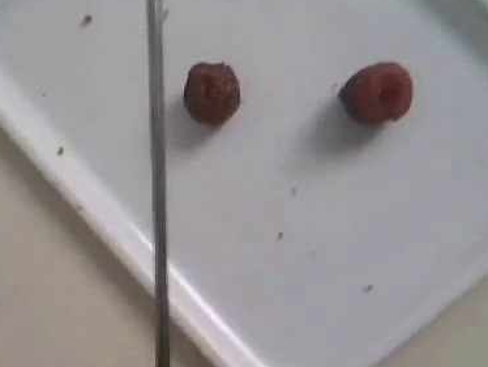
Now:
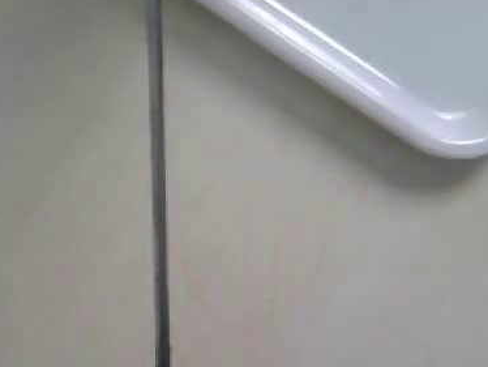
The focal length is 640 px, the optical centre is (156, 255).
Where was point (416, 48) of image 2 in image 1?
[259, 311]
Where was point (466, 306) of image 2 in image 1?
out of view
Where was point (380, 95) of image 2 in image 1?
[217, 341]
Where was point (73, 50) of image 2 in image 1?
[10, 245]
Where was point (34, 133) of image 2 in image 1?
out of view
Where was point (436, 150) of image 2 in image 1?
out of view
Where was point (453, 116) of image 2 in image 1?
out of view
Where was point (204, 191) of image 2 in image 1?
out of view
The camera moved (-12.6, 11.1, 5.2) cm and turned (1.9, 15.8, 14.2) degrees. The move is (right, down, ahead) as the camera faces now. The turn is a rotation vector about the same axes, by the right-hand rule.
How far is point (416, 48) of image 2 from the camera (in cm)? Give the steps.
Same point in image 1: (259, 311)
Lens distortion: small
With the camera's turn undone = (259, 311) rotated by (-1.9, -15.8, -14.2) degrees = (96, 327)
Parallax in x = 96 - 416 = -320 px
Pixels from centre = 96 - 156 = -60 px
Depth = (focal length × move right - pixels from centre × move ahead) / parallax = (640 × (-12.6) - (-60) × 5.2) / (-320) = (-8064 - (-312)) / (-320) = -7752 / (-320) = 24.2 cm
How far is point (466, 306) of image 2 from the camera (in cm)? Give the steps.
Same point in image 1: out of view, so can't triangulate
Depth ≈ 25.3 cm
